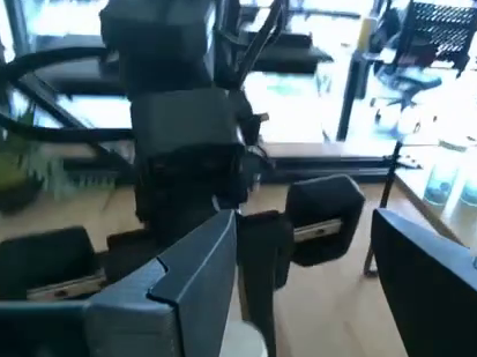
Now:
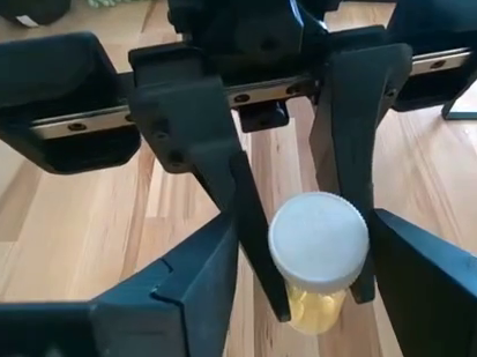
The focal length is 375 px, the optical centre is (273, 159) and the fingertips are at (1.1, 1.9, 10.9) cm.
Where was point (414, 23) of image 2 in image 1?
[297, 208]
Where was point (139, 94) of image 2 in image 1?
[111, 265]
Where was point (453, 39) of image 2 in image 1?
[330, 212]
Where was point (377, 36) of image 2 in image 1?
[273, 216]
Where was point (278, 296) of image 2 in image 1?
out of view
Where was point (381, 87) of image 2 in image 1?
[274, 251]
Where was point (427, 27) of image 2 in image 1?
[306, 209]
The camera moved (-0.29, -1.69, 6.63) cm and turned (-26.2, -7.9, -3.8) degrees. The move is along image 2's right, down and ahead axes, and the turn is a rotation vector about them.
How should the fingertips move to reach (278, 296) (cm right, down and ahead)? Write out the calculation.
In image 1: out of view, so can't triangulate
Estimated depth ~ 12.5 cm
Right of the camera = (x - centre x) * depth / focal length = (278 - 273) * 12.5 / 375 = 0.2 cm
Down from the camera = (y - centre y) * depth / focal length = (296 - 159) * 12.5 / 375 = 4.6 cm
Offset = (right, down, depth) - fingertips = (0.2, 4.6, 12.5) - (1.1, 1.9, 10.9) = (-0.9, 2.7, 1.6) cm
Would the fingertips close on that exact spot? no
